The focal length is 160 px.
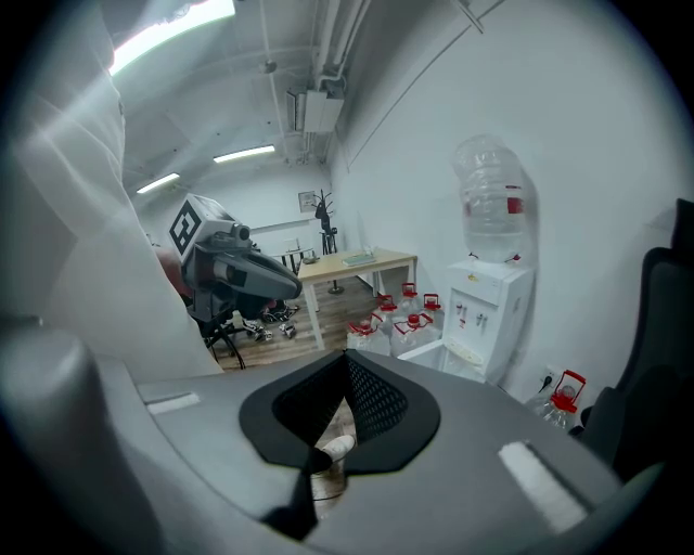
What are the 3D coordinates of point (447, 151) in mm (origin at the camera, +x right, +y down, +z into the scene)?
(637, -757, 795)

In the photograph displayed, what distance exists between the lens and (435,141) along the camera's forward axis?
0.85 meters

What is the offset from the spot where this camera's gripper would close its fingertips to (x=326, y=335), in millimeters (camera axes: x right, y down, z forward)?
(-200, 642, 1592)

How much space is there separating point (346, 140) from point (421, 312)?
9.835ft

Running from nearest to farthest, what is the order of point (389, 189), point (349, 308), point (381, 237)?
point (389, 189), point (381, 237), point (349, 308)

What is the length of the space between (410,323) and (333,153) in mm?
3929

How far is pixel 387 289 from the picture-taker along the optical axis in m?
2.06

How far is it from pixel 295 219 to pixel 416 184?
386.3 cm

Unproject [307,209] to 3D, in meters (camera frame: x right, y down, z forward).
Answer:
(-1.087, -1.739, 4.389)

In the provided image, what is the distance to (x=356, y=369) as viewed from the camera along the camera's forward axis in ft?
0.31

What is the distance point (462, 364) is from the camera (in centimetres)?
66.8

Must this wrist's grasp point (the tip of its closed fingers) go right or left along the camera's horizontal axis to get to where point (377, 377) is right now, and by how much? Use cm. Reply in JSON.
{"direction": "right", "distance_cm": 2.4}

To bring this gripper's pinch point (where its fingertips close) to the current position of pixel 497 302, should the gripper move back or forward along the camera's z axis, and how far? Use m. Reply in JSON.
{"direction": "forward", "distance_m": 0.360}

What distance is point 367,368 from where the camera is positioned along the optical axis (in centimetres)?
8.8

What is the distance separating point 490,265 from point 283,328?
192.3cm

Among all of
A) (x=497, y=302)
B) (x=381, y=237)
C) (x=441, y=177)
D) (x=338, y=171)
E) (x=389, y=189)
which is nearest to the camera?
(x=497, y=302)

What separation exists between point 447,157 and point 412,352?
1189 mm

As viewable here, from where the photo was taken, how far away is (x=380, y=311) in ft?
3.54

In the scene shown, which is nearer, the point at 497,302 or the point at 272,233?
the point at 497,302

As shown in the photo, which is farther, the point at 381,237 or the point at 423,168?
the point at 381,237

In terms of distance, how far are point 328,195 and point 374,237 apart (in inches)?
111.40

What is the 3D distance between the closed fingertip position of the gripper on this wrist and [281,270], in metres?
0.14

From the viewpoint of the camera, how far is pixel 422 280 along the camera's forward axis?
1344 mm

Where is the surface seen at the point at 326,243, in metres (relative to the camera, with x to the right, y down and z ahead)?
(-0.333, -0.490, 2.813)

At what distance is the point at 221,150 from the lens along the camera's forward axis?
2529mm

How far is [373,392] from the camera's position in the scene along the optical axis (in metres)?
0.08

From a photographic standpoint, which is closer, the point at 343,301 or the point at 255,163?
the point at 343,301
